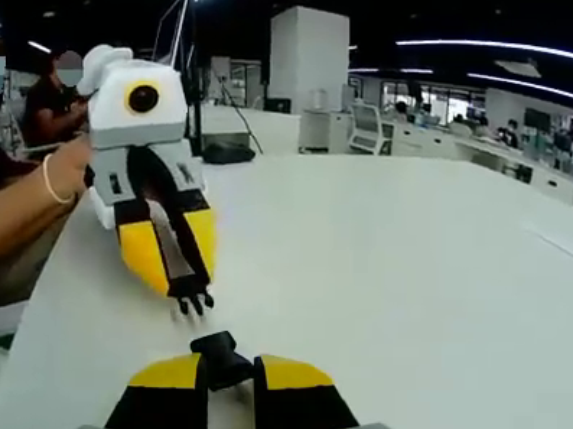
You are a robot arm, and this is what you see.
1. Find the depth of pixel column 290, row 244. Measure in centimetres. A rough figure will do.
approximately 26 centimetres
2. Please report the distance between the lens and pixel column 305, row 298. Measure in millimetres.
approximately 195 millimetres
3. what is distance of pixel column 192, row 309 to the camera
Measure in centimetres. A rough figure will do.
approximately 17 centimetres
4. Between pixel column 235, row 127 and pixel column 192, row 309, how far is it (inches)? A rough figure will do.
approximately 79 inches
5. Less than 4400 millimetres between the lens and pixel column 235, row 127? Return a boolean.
true
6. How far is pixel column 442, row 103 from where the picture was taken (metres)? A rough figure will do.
approximately 4.98 metres
